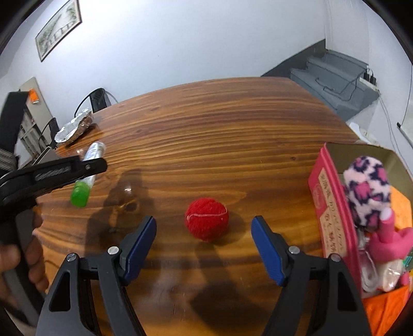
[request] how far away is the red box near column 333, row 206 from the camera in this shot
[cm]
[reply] I'd estimate 10.4 cm.
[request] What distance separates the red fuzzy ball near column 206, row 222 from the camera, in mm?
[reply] Close to 128 mm.
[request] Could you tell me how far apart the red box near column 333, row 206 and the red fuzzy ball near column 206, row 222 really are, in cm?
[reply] approx 11.6 cm
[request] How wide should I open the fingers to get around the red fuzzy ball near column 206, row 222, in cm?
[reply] Around 4.0 cm, I'd say.
